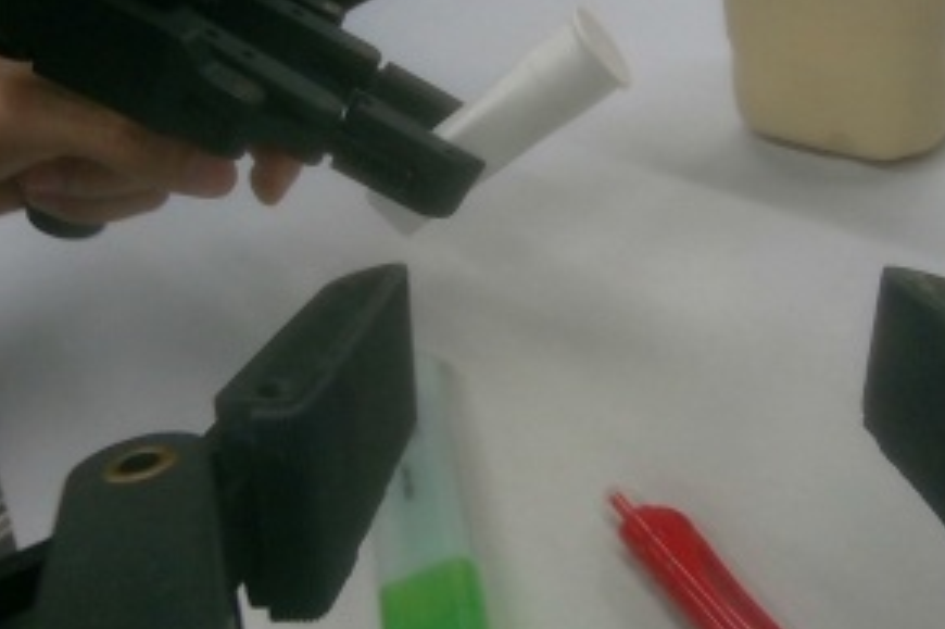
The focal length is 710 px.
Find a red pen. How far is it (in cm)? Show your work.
Position in the image: (698, 571)
Opposite edges: (672, 599), (719, 560)
Apparent span = sqrt((719 - 672)**2 + (599 - 560)**2) = 61 px
True span ~ 1.4 cm
Depth = focal length * true span / apparent span = 710 * 1.4 / 61 = 16.3 cm
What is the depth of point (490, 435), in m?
0.218
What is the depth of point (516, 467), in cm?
20.7
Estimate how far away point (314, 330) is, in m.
0.079
